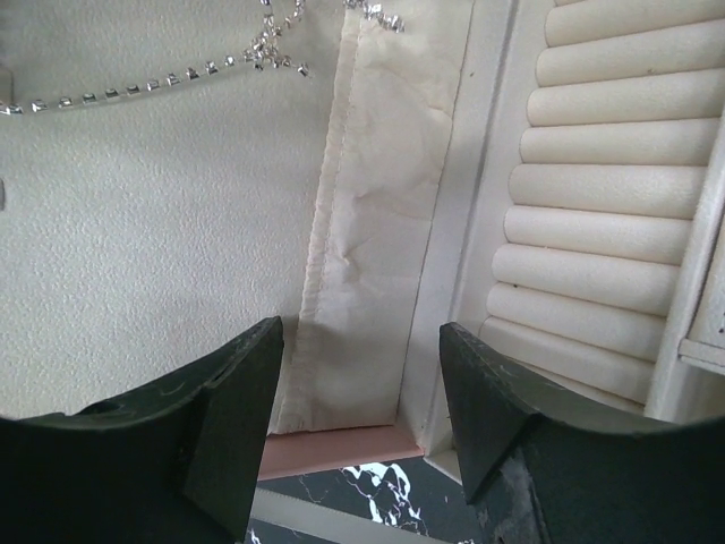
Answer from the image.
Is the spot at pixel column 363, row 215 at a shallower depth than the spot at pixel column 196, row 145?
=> No
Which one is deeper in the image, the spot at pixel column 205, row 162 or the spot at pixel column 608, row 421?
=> The spot at pixel column 205, row 162
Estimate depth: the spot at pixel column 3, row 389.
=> 12.3cm
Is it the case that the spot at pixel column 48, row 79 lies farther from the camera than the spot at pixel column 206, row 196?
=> No
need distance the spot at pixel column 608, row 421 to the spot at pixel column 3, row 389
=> 15.1cm
